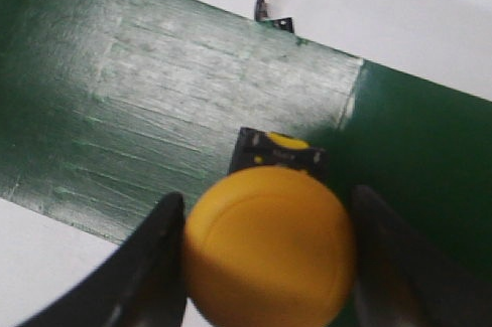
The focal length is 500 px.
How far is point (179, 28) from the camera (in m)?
0.288
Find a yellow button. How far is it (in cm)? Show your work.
Pixel: (268, 249)
Edge pixels: (182, 255), (354, 255)
Size in pixels = 354 - 182 = 172 px
Real size ≈ 3.4 cm
Depth = focal length × real size / size in pixels = 500 × 3.4 / 172 = 9.9 cm
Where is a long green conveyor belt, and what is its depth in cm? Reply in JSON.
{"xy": [100, 91], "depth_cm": 29.0}
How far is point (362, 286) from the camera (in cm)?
10.0
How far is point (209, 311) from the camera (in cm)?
9.9
